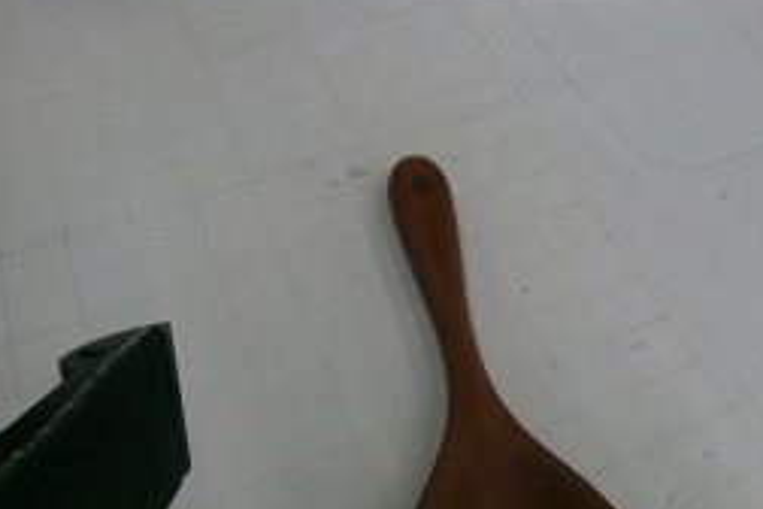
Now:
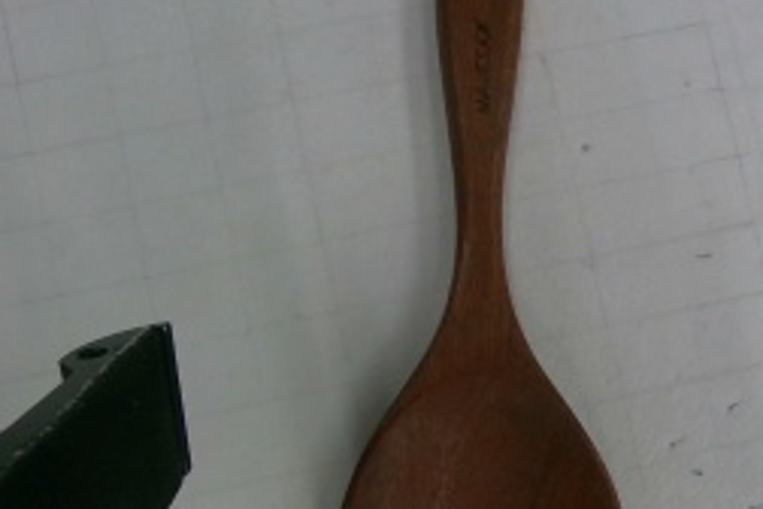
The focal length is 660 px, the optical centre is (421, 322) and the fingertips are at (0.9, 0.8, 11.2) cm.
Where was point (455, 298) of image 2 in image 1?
[453, 399]
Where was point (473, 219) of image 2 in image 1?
[453, 339]
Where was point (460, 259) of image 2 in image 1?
[450, 374]
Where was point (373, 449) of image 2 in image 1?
out of view
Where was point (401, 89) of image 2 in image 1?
[377, 275]
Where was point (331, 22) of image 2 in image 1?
[318, 242]
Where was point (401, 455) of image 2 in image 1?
out of view
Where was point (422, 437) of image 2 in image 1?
out of view
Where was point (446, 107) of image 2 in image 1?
[413, 275]
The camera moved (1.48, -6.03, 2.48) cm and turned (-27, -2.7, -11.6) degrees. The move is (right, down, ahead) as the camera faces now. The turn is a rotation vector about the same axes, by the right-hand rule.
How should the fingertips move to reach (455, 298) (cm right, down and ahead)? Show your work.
Match in image 1: (453, 399)
Lens distortion: small
Corrected for the turn = (453, 399) rotated by (27, 2.7, 11.6) degrees = (503, 88)
Parallax in y = 88 - 298 = -210 px
Pixels from centre = 88 - 322 = -234 px
Depth = (focal length · move down - pixels from centre · move ahead) / parallax = (660 · (-6.03) - (-234) · 2.48) / (-210) = (-3979.8 - (-580.32)) / (-210) = -3399.48 / (-210) = 16.2 cm
Right of the camera = (x - centre x) · depth / focal length = (455 - 421) · 16.2 / 660 = 0.8 cm
Down from the camera = (y - centre y) · depth / focal length = (298 - 322) · 16.2 / 660 = -0.6 cm
Offset = (right, down, depth) - fingertips = (0.8, -0.6, 16.2) - (0.9, 0.8, 11.2) = (-0.1, -1.4, 5.0) cm
Between the fingers? no
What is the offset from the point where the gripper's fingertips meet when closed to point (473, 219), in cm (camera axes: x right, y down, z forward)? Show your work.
Match in image 1: (453, 339)
Lens distortion: small
Corrected for the turn = (453, 339) rotated by (27, 2.7, 11.6) degrees = (519, 19)
Parallax in y = 19 - 219 = -200 px
Pixels from centre = 19 - 322 = -303 px
Depth = (focal length · move down - pixels from centre · move ahead) / parallax = (660 · (-6.03) - (-303) · 2.48) / (-200) = (-3979.8 - (-751.44)) / (-200) = -3228.36 / (-200) = 16.1 cm
Right of the camera = (x - centre x) · depth / focal length = (473 - 421) · 16.1 / 660 = 1.3 cm
Down from the camera = (y - centre y) · depth / focal length = (219 - 322) · 16.1 / 660 = -2.5 cm
Offset = (right, down, depth) - fingertips = (1.3, -2.5, 16.1) - (0.9, 0.8, 11.2) = (0.4, -3.3, 4.9) cm
Between the fingers? no
